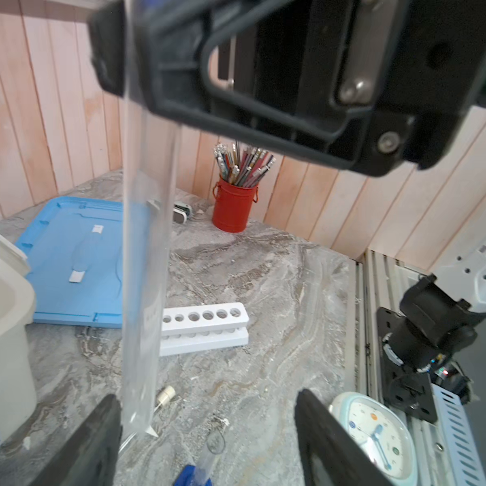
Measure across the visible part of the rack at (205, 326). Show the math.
Physical size ≈ 6.5 cm
Edges: (201, 305), (205, 350)
Apparent size = sqrt((205 - 201)^2 + (350 - 305)^2) = 45 px
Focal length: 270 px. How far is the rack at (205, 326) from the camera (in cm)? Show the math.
Depth = focal length * physical size / apparent size = 270 * 6.5 / 45 = 39.0 cm
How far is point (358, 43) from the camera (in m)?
0.081
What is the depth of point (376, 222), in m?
0.689
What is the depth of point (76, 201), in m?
0.645
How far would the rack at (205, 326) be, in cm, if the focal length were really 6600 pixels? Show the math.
Depth = focal length * physical size / apparent size = 6600 * 6.5 / 45 = 953.3 cm
